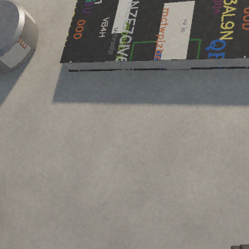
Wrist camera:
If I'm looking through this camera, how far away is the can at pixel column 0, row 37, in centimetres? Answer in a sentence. The range from the camera to the can at pixel column 0, row 37 is 42.0 cm.
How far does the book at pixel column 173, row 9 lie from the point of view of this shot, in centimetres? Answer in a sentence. The book at pixel column 173, row 9 has a depth from the camera of 36.5 cm.
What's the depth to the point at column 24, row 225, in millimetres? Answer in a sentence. The distance from the camera to the point at column 24, row 225 is 359 mm.
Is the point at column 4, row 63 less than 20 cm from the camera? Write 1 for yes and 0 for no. 0
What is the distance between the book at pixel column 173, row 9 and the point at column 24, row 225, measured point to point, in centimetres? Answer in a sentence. The real-world distance between the book at pixel column 173, row 9 and the point at column 24, row 225 is approximately 25.0 cm.
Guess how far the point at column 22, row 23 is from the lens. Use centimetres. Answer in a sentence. The point at column 22, row 23 sits 41.9 cm from the camera.
